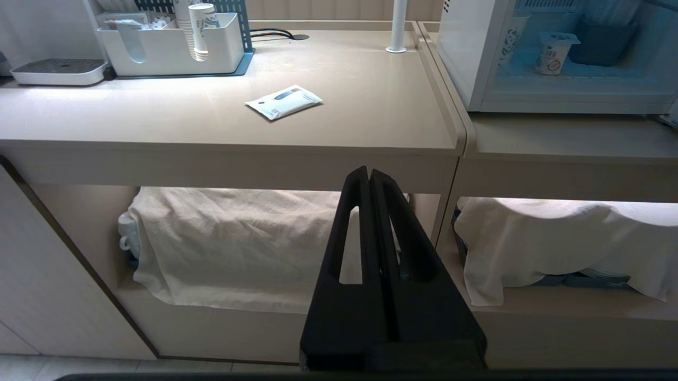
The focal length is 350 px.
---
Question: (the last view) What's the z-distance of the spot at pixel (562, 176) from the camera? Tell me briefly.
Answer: It's roughly 569mm from the lens.

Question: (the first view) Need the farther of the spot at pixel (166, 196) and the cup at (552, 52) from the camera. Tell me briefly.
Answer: It's the spot at pixel (166, 196).

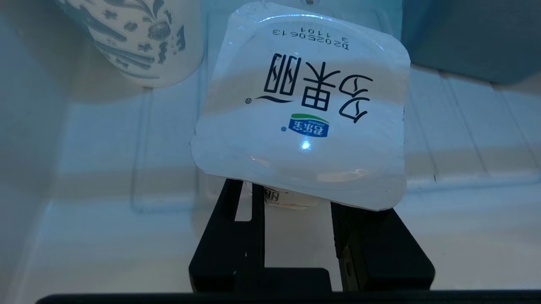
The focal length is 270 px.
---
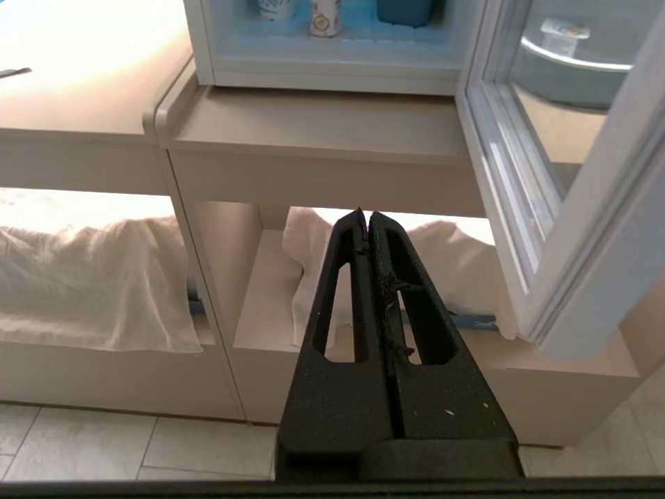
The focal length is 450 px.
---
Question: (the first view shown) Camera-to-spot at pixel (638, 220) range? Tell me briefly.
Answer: About 769mm.

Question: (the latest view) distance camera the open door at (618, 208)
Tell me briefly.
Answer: The camera is 231mm from the open door at (618, 208).

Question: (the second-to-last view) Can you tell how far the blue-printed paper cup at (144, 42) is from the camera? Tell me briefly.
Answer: Roughly 127mm from the viewpoint.

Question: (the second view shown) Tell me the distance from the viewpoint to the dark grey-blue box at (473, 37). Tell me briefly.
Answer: Somewhere near 141mm.

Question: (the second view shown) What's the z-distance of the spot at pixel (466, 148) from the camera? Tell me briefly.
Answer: I'd say 153mm.

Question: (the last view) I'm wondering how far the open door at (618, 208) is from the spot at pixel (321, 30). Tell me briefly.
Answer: Estimated: 492mm.

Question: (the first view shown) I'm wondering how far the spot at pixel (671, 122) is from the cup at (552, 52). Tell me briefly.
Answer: Roughly 231mm.

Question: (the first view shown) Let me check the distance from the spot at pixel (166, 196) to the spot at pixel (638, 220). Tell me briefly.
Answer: I'd say 1144mm.

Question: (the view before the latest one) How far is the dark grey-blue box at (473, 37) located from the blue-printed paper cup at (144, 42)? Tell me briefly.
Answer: Just about 164mm.

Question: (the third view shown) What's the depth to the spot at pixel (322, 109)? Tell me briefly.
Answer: 584mm from the camera.

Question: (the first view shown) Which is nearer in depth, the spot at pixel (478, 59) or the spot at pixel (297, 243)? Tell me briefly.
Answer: the spot at pixel (478, 59)

